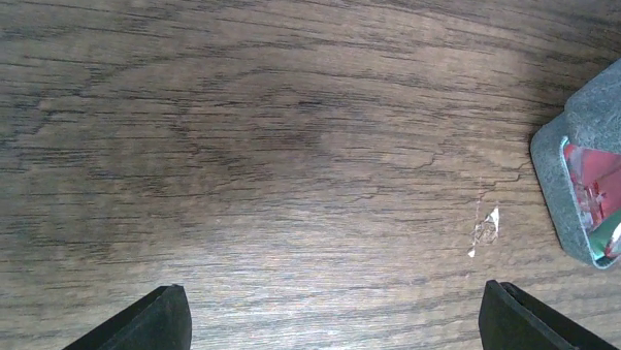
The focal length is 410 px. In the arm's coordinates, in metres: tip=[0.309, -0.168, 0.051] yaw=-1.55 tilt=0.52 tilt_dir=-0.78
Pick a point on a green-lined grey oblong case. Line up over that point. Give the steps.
Green-lined grey oblong case: at (612, 115)
Where the gripper would land: (286, 254)
Error right in the image ≈ 0.098 m
Error up in the image ≈ 0.045 m
Image right, in the arm's axes = (cos(yaw), sin(yaw)) = (cos(-1.55), sin(-1.55)) = (0.021, -1.000)
Image up, in the arm's axes = (-sin(yaw), cos(yaw)) = (1.000, 0.021)
Move = error right × image right + error up × image up = 0.098 × (0.021, -1.000) + 0.045 × (1.000, 0.021) = (0.047, -0.097) m
Goal = tip + move = (0.309, -0.168) + (0.047, -0.097) = (0.356, -0.265) m
Length of the move = √(0.047² + (-0.097)²) = 0.108 m
Lined up to begin with (within 0.02 m)? 0.108 ≥ 0.02, so no
